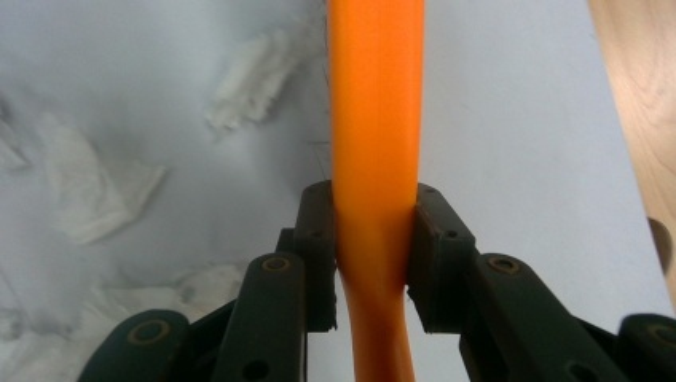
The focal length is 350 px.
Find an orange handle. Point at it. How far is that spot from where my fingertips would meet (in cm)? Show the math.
Where the fingertips would meet: pixel (364, 210), depth ≈ 11.2 cm
Orange handle: pixel (373, 26), depth ≈ 7.5 cm
Forward = object depth - fingertip depth = 7.5 - 11.2 = -3.7 cm
Right of the fingertips ≈ -0.1 cm
Down from the fingertips ≈ -4.2 cm
Total distance = √(forward² + right² + down²) = √((-3.7)² + (-0.1)² + (-4.2)²) = 5.6 cm
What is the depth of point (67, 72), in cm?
13.1
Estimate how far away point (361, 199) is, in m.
0.086
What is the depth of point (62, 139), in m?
0.132
